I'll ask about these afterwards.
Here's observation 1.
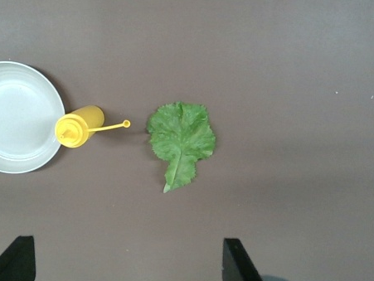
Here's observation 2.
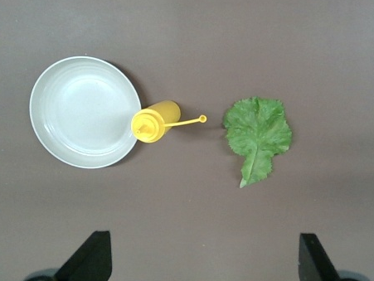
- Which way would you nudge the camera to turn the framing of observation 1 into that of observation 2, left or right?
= left
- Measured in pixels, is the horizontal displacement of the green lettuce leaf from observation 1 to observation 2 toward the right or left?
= right
